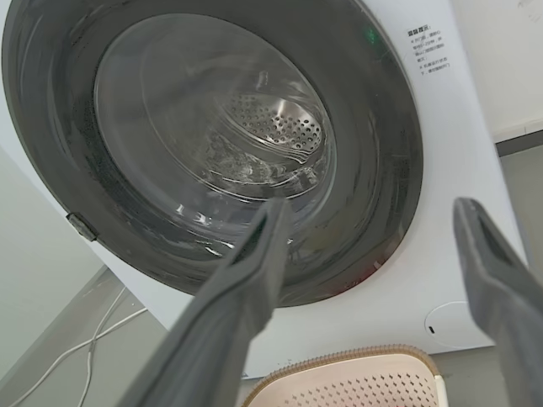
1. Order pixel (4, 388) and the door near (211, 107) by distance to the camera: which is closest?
The door near (211, 107) is the nearer one.
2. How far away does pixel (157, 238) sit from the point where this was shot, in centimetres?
63.2 centimetres or so.
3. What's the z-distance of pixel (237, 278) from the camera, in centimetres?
I'd say 9.3 centimetres.
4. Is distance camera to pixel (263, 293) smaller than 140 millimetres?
yes
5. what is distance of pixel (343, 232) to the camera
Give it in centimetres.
About 51.0 centimetres.
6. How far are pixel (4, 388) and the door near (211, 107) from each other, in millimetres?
Roughly 1178 millimetres in a straight line.
